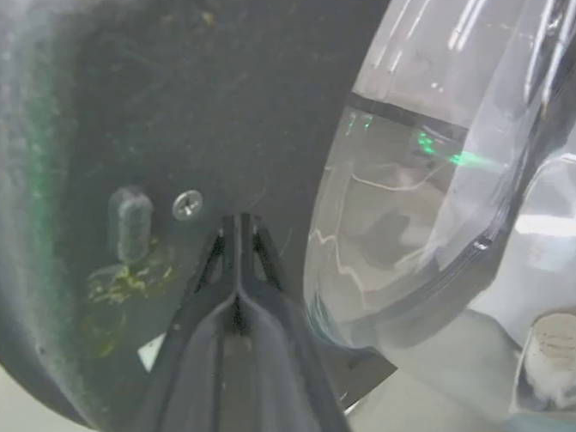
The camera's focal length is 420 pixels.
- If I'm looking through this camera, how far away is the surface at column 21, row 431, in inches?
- Around 21.9 in.
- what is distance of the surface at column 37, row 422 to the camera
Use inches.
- Approximately 22.3 in.
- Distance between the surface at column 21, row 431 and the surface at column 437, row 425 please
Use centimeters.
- About 57.0 cm, straight-line.
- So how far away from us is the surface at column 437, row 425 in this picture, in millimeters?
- About 581 mm from the camera.
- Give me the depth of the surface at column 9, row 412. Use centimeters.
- Its depth is about 57.5 cm.
